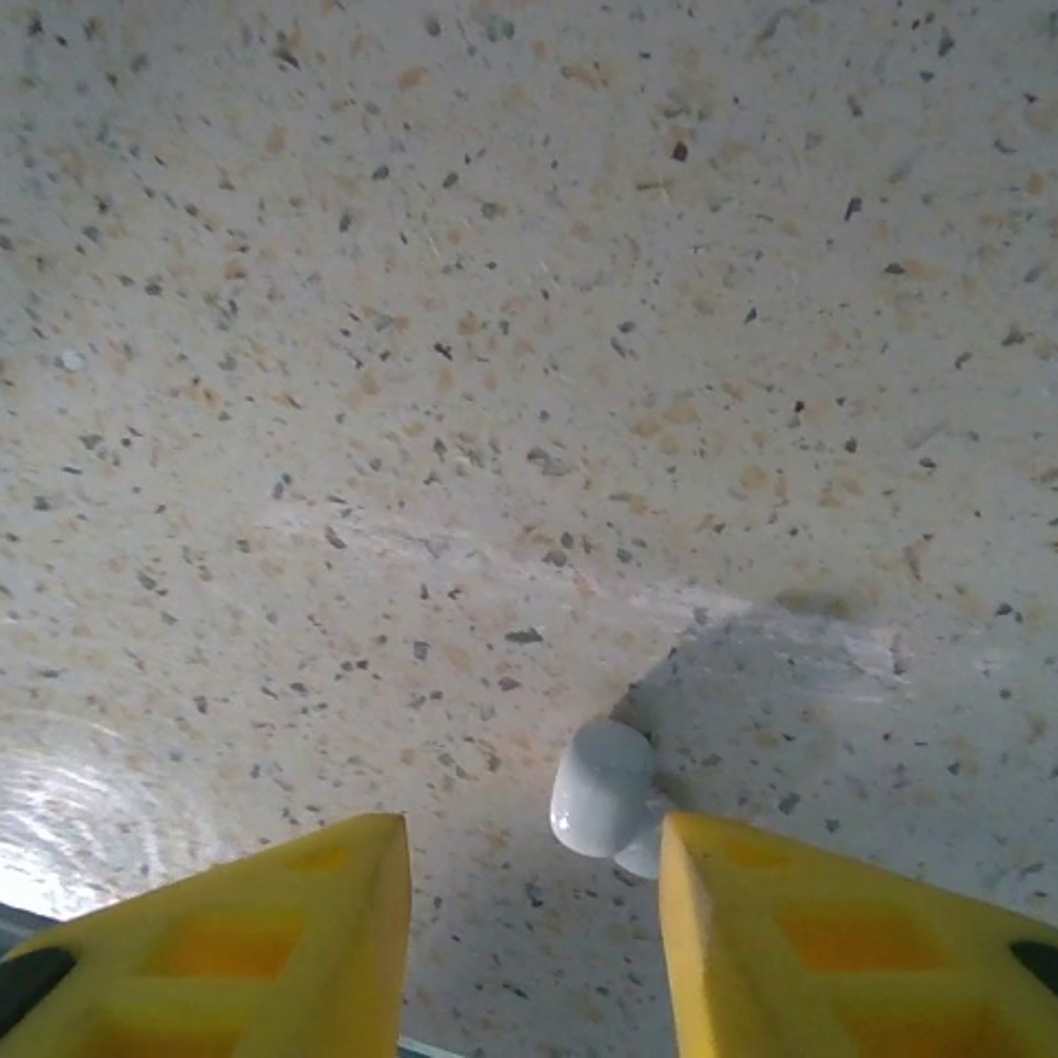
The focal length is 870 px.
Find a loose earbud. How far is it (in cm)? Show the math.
Pixel: (605, 790)
Edges: (599, 858), (629, 726)
Apparent size = √((629 − 599)² + (858 − 726)²) = 135 px
Physical size ≈ 2.1 cm
Distance from the camera = focal length × physical size / apparent size = 870 × 2.1 / 135 = 13.5 cm
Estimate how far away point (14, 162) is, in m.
0.130
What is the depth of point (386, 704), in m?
0.146
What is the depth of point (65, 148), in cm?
12.7
